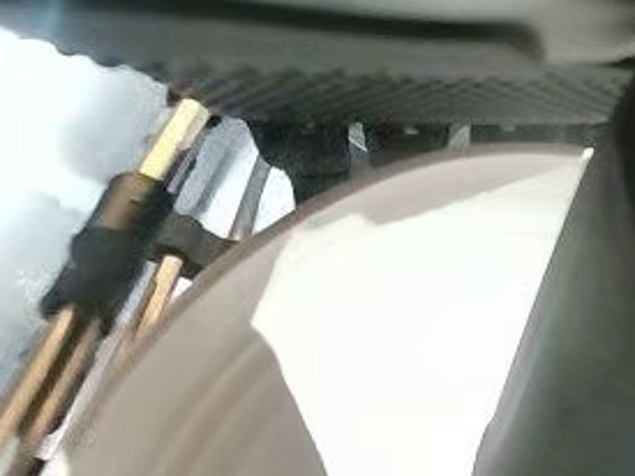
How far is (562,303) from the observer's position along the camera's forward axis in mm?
62

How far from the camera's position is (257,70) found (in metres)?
0.074

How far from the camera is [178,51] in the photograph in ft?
0.234

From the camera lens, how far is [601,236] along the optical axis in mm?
57

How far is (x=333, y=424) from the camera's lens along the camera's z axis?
0.149m

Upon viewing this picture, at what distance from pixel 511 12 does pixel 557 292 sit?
25 mm

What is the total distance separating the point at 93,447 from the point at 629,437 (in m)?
0.104

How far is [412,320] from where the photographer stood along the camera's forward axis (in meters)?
0.148

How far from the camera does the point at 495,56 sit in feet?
0.201

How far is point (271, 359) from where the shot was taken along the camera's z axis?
14.7 cm

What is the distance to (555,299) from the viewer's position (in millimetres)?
63

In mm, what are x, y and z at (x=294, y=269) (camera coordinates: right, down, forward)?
(-4, 6, 144)

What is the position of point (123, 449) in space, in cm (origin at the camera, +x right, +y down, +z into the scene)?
(-3.5, 3.9, 13.7)

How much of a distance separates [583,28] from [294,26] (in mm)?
24

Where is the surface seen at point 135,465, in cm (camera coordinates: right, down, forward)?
(-3.3, 4.3, 13.8)

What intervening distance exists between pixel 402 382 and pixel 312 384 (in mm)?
19
